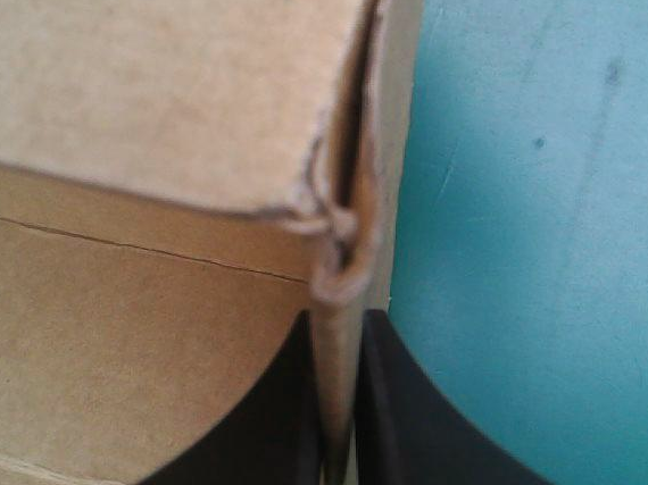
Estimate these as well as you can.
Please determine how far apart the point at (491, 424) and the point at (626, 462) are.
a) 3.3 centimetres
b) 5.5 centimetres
b) 5.5 centimetres
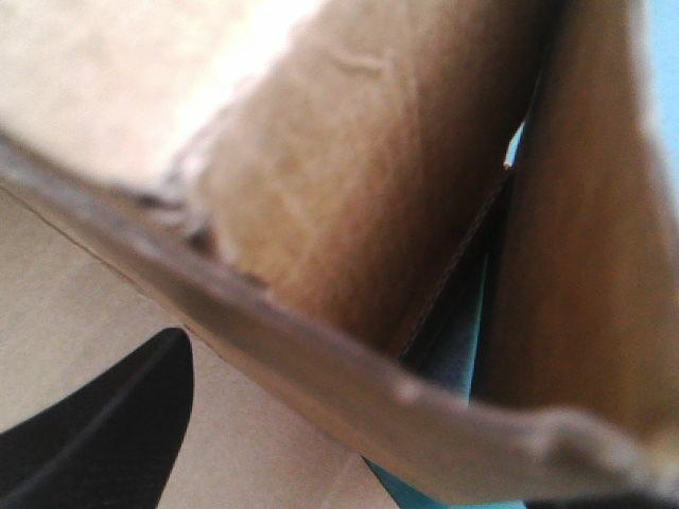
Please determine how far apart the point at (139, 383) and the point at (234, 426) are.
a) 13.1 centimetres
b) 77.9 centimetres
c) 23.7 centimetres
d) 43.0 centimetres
a) 13.1 centimetres
